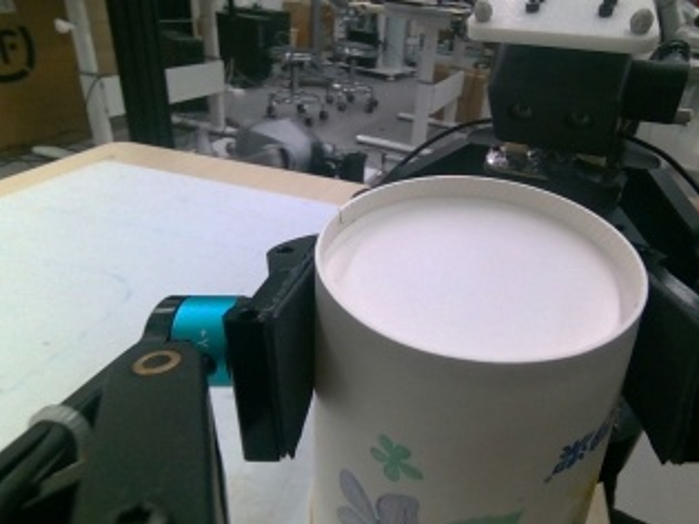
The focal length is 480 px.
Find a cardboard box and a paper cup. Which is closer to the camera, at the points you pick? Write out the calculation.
Cardboard box: pixel (16, 109), depth ≈ 202.2 cm
Paper cup: pixel (480, 280), depth ≈ 8.7 cm
Compare the depths: 8.7 < 202.2
Closer to the camera: paper cup
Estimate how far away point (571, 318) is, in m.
0.081
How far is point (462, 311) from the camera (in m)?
0.081
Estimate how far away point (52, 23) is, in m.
2.061
